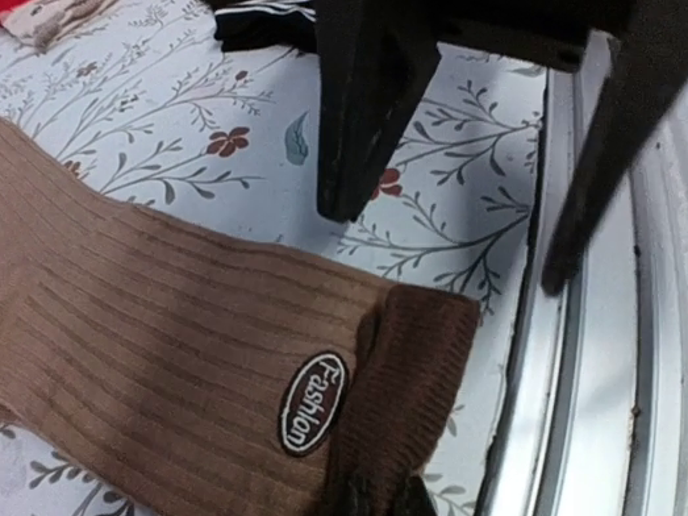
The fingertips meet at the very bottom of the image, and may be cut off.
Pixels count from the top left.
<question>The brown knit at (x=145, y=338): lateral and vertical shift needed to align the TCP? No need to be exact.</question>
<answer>left: 7cm, up: 2cm</answer>
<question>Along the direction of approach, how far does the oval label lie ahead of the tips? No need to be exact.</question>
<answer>2cm</answer>
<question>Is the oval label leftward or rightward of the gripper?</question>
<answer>left</answer>
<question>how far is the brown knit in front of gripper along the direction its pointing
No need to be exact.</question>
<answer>3cm</answer>
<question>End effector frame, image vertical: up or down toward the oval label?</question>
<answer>up</answer>
